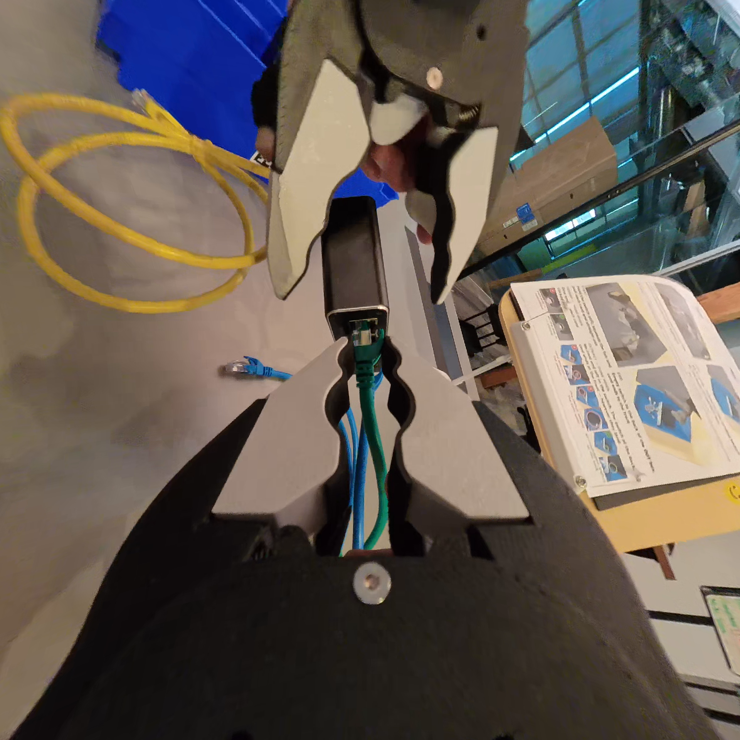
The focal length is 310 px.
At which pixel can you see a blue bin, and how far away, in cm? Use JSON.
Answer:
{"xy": [192, 60], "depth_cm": 25.0}

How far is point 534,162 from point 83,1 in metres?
4.236

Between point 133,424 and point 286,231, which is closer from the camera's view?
point 286,231

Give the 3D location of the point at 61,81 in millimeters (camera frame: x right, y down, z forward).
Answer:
(-229, -214, 230)

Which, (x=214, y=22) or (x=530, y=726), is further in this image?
(x=214, y=22)

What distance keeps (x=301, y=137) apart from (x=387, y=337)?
8.3 centimetres

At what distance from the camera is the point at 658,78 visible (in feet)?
13.364

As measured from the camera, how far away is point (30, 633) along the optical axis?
141 mm

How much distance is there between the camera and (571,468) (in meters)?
0.338

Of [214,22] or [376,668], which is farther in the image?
[214,22]

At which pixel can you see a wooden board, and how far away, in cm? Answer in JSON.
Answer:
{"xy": [648, 521], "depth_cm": 34.4}

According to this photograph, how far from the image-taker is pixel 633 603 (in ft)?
0.168

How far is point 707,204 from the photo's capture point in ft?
11.963

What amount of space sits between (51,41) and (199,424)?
1.015ft

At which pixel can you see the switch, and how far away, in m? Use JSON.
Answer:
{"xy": [354, 264], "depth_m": 0.137}

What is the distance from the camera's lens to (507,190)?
11.668ft

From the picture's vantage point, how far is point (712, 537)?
309.5 centimetres

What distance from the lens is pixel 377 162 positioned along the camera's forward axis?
0.579ft

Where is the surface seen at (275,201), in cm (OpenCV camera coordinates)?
(-3.9, -6.9, 12.8)

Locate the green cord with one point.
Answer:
(364,364)

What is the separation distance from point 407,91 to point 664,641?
512.1 centimetres
